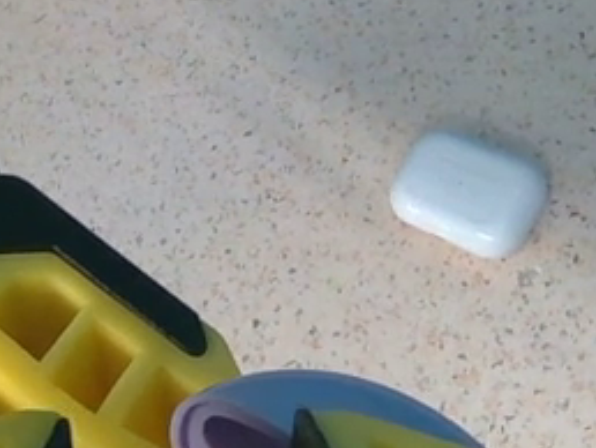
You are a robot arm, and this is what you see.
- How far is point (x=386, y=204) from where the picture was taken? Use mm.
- about 414 mm
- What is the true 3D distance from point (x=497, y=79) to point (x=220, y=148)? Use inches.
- about 5.4 in
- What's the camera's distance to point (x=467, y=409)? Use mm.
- about 372 mm
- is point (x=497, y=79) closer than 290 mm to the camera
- no
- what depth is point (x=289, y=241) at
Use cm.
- about 42.4 cm
